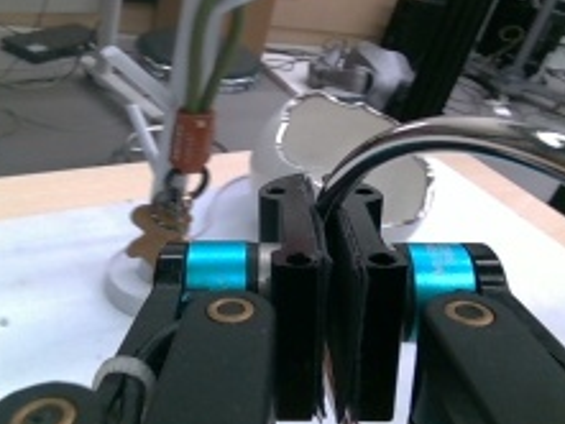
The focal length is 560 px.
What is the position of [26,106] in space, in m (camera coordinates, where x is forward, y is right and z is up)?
(1.793, -0.847, 0.352)

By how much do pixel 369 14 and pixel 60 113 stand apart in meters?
2.075

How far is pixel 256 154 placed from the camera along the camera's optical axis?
15.47 inches

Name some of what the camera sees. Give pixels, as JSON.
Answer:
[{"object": "ring", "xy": [538, 164]}]

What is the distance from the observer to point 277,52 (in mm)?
2886

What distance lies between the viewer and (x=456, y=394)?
64 mm

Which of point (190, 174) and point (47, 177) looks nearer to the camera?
point (190, 174)

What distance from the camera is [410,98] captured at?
1518mm

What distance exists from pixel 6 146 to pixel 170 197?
4.848ft

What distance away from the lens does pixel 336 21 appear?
3.123m

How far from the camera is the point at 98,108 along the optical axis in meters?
1.916

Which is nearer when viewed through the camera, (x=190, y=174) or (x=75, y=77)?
(x=190, y=174)

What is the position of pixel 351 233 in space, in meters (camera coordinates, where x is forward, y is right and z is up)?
(0.092, 0.011, -0.003)

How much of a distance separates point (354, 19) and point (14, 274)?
10.281 ft

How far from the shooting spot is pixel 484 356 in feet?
0.211

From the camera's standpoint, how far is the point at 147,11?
2517 mm

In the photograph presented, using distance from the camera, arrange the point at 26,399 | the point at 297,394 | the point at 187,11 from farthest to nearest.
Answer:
the point at 187,11, the point at 297,394, the point at 26,399
